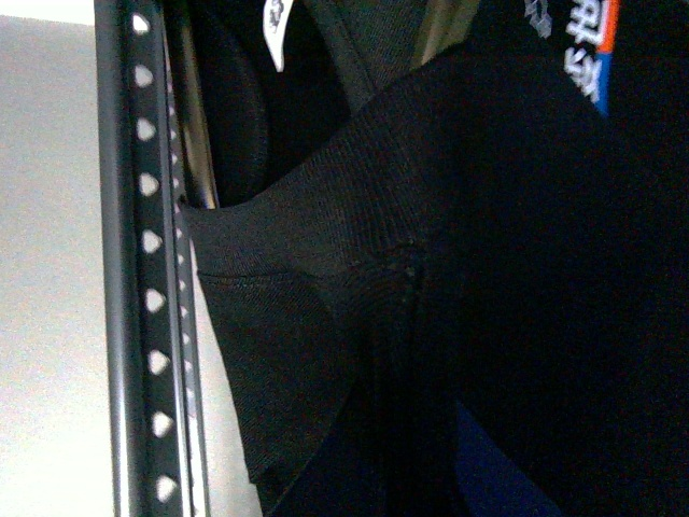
(1) What's the distance to the clothes near (355, 249) from the camera position?
Solution: 7.2 cm
(2) distance the clothes near (355, 249) and the rail near (135, 269)
Solution: 33.0 cm
(3) Find out if the spot at (323, 444) is farther than 4 cm from the camera
Solution: yep
(4) How much distance lies between the spot at (241, 407) and the spot at (323, 444), point to point?
Solution: 7.4 cm
